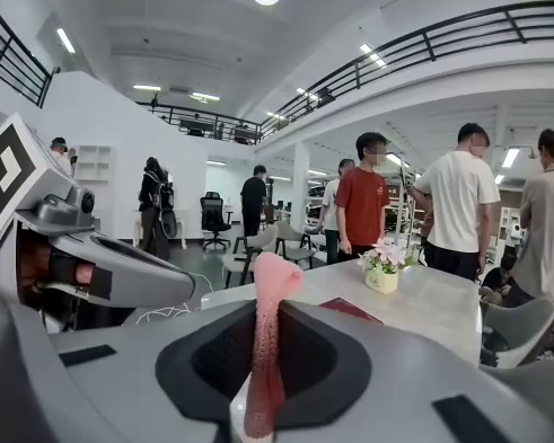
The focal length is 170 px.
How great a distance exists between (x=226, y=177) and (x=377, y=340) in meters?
5.334

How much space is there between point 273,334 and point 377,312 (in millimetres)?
527

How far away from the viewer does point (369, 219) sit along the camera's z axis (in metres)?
1.163

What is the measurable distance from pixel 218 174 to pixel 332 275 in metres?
4.860

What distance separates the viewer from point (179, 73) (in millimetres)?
3611

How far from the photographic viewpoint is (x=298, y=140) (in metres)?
3.501

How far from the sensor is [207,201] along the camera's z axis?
3.351 m

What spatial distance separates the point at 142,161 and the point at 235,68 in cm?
367.2

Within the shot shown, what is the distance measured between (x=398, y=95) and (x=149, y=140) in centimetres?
424.5

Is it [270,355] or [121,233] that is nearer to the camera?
[270,355]

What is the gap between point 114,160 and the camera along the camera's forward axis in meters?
2.297

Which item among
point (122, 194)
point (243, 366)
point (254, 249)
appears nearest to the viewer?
point (243, 366)

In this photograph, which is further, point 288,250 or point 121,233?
point 121,233

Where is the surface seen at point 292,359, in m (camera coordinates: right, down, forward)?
(0.009, 0.073, 0.076)

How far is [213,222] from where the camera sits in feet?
11.294

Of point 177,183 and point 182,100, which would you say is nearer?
point 177,183

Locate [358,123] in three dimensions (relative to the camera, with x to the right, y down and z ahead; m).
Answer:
(1.313, -1.557, 2.355)

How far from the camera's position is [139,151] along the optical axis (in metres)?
2.567

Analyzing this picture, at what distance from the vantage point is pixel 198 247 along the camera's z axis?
10.427 feet

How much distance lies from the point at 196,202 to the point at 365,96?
11.588ft

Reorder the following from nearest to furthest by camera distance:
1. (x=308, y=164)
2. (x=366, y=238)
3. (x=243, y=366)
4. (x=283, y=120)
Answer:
(x=243, y=366)
(x=366, y=238)
(x=308, y=164)
(x=283, y=120)

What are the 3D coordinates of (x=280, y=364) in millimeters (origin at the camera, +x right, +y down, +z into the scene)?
(3, 87, 87)

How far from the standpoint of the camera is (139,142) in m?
2.542
